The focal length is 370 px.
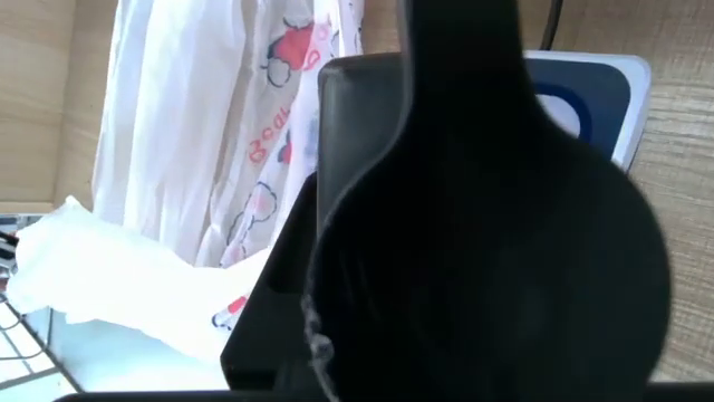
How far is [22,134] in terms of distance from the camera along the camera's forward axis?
0.516 metres

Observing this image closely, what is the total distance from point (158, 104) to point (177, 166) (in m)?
0.055

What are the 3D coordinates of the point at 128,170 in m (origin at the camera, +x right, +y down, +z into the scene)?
(-0.183, -0.024, 0.293)

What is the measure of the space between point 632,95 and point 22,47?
68.0cm

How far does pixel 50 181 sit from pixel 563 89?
2.282 feet

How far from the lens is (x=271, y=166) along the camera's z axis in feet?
0.957

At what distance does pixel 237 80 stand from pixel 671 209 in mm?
298

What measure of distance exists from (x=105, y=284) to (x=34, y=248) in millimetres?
76

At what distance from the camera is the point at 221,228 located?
1.036 ft

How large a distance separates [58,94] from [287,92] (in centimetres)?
46.6

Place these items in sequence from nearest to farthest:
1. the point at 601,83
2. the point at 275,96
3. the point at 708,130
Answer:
1. the point at 601,83
2. the point at 708,130
3. the point at 275,96

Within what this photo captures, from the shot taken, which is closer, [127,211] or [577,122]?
[577,122]

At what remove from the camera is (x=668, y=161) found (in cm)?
16.0

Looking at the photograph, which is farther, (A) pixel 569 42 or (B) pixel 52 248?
(B) pixel 52 248

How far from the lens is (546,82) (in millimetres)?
128

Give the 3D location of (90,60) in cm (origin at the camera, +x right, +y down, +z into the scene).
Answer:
(-36.3, -19.0, 49.4)

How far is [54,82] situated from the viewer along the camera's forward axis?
52.7 cm

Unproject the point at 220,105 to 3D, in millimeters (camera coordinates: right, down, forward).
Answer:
(-112, -78, 301)

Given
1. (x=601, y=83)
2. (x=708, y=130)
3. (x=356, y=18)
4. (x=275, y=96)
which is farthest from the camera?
(x=275, y=96)

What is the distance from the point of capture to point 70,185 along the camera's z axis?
0.526 metres

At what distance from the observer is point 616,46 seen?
0.172m

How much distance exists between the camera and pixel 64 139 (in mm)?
544
